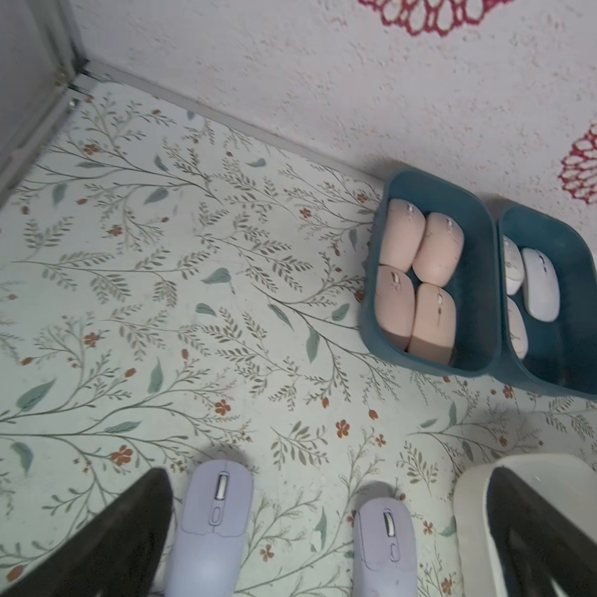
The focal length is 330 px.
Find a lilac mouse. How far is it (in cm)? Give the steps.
Location: (209, 538)
Opposite edges: (179, 525), (244, 537)
Size in the image = sqrt((244 - 179)^2 + (537 - 525)^2) = 66 px
True size ≈ 5.3 cm
Depth = focal length * true size / size in the image = 330 * 5.3 / 66 = 26.5 cm
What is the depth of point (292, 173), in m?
0.463
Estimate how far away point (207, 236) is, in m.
0.390
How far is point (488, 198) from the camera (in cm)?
53.8
